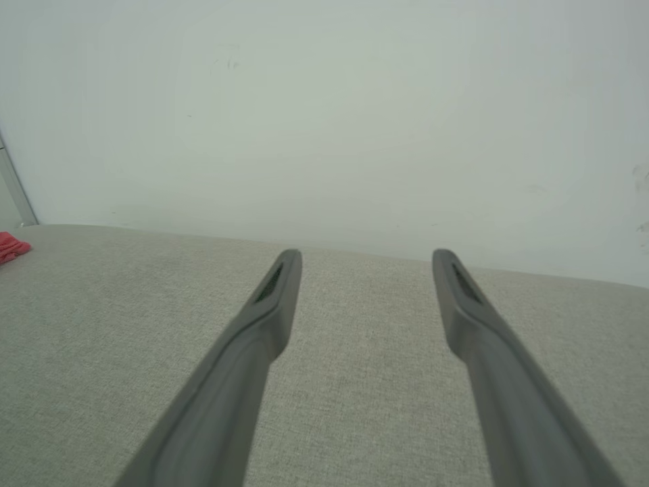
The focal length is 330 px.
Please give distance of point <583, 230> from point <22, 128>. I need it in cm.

About 121.5 cm

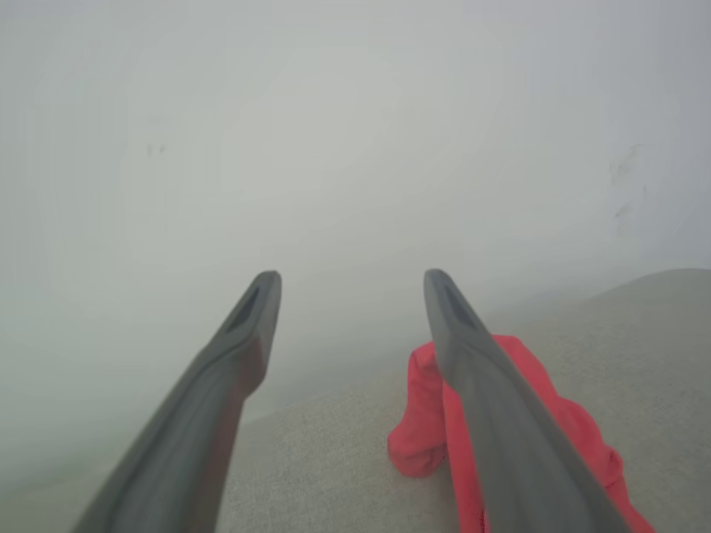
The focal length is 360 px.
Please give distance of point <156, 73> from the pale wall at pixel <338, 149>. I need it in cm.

About 20.2 cm

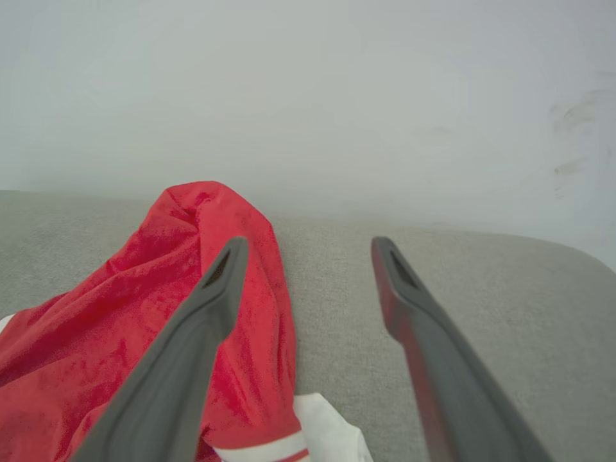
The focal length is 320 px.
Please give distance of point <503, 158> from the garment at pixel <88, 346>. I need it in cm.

About 59.2 cm

